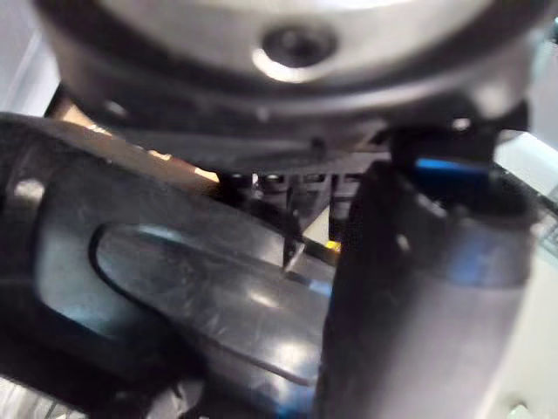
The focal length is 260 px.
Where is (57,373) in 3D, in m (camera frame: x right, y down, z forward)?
(-0.117, 0.074, 0.128)

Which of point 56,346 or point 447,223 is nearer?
point 447,223

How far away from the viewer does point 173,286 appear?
11.5 cm

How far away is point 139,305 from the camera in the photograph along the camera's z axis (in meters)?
0.119

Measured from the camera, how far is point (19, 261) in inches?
4.55

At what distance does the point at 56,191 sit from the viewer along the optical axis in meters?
0.107

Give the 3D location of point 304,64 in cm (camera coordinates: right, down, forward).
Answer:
(0.2, -2.6, 4.2)

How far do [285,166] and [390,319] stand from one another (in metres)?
0.040

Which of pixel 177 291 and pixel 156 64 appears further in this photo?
pixel 177 291

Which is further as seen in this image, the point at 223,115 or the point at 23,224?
the point at 23,224

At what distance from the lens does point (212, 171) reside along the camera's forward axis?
0.238ft

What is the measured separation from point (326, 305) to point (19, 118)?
0.145 metres

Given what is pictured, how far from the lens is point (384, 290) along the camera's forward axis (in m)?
0.047

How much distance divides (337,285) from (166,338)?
10.1 cm

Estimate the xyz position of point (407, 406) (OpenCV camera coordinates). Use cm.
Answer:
(2.0, 3.2, 4.6)

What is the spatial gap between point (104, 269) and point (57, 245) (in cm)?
2.2

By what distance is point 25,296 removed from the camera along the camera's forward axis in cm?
12.1

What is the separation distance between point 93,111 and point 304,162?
4.4 centimetres

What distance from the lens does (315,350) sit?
4.72 inches

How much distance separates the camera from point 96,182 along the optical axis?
105 mm

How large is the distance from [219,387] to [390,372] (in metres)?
0.111
